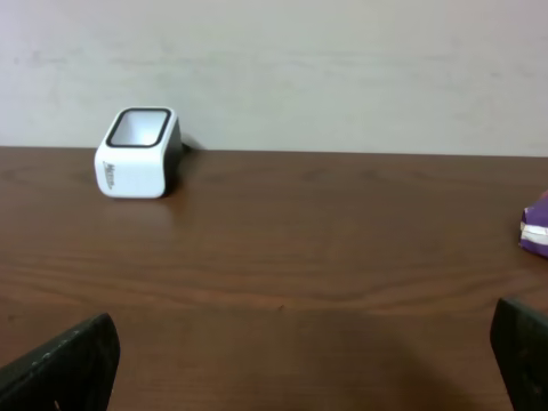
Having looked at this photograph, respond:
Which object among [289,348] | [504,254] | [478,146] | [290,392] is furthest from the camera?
[478,146]

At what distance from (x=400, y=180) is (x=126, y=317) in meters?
0.39

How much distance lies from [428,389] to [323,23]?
0.45 meters

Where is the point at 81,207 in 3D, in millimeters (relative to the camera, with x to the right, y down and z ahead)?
(-243, 2, 482)

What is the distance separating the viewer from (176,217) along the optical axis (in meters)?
0.46

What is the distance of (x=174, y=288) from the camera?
0.35 m

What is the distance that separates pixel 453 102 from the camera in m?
0.54

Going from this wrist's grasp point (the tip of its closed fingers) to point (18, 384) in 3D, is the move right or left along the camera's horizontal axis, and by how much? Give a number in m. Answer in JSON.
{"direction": "left", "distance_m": 0.049}

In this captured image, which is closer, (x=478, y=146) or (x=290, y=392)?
(x=290, y=392)

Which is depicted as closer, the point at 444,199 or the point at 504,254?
the point at 504,254

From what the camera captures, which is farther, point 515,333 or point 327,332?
point 327,332

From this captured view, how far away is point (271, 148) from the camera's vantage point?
0.60 metres

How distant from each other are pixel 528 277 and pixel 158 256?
0.37 m

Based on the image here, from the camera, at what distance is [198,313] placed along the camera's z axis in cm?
32.5

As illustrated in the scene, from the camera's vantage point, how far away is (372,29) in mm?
494

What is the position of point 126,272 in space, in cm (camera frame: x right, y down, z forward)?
(-14.6, 6.6, 37.5)

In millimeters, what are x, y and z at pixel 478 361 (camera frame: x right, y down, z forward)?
(156, 119, 272)

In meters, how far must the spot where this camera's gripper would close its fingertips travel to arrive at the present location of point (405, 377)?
0.21

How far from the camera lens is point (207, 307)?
0.33 metres

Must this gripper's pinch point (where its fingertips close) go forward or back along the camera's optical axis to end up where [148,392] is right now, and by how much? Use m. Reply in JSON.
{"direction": "forward", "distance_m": 0.169}

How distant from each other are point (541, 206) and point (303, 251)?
9.66 inches

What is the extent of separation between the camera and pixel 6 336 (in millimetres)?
312

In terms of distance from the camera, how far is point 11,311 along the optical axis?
0.34 meters

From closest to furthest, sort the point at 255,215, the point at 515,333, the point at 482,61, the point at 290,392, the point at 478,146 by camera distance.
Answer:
1. the point at 515,333
2. the point at 290,392
3. the point at 255,215
4. the point at 482,61
5. the point at 478,146

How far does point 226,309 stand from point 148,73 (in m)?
0.39

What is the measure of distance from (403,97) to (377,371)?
1.344 ft

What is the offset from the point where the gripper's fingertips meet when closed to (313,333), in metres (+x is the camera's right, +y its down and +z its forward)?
(0.027, 0.070, 0.206)
